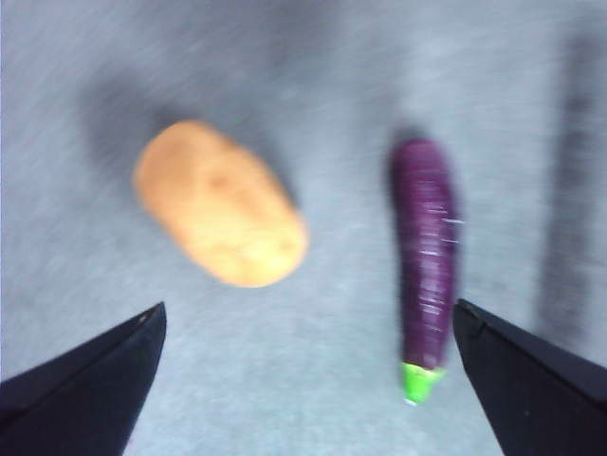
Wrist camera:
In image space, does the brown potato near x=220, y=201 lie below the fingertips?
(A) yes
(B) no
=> (B) no
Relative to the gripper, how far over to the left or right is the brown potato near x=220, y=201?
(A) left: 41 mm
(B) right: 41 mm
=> (A) left: 41 mm
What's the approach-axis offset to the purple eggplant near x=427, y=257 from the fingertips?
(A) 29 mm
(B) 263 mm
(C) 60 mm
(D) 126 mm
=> (D) 126 mm
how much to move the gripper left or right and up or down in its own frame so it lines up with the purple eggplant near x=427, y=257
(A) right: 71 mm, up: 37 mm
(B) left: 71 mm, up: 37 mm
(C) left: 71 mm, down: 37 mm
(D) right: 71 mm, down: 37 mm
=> (D) right: 71 mm, down: 37 mm
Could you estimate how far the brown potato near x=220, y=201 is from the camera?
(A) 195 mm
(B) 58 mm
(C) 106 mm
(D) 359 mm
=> (A) 195 mm
